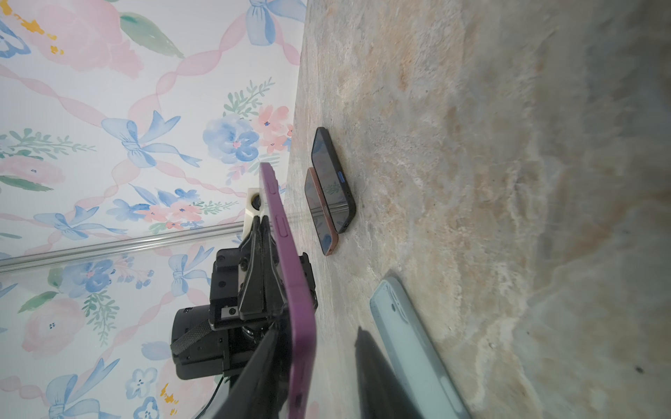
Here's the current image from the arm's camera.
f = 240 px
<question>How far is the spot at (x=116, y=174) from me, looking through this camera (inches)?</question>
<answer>23 inches</answer>
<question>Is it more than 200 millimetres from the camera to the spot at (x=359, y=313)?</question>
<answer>yep</answer>
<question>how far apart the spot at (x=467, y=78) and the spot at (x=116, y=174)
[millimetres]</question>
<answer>746 millimetres</answer>
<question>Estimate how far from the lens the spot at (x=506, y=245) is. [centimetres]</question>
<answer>13 centimetres</answer>
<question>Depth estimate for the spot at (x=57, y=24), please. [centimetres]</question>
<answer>35 centimetres</answer>
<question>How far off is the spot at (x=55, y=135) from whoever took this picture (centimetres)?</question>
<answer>48 centimetres</answer>
